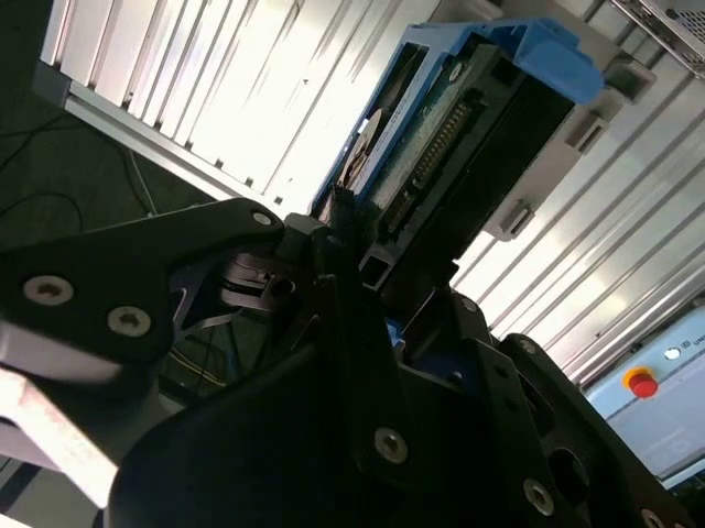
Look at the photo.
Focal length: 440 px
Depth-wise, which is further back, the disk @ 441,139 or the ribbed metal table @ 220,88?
The ribbed metal table.
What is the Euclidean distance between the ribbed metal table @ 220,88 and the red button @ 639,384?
59.6 cm.
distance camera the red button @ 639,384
52.2 cm.
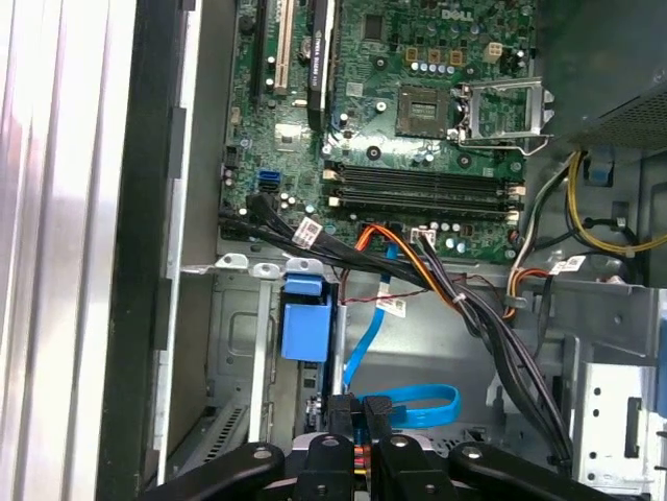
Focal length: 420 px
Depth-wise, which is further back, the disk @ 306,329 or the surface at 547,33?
The surface at 547,33.
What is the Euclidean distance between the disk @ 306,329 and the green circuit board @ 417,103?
23.0 cm.
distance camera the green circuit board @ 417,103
33.9 cm.
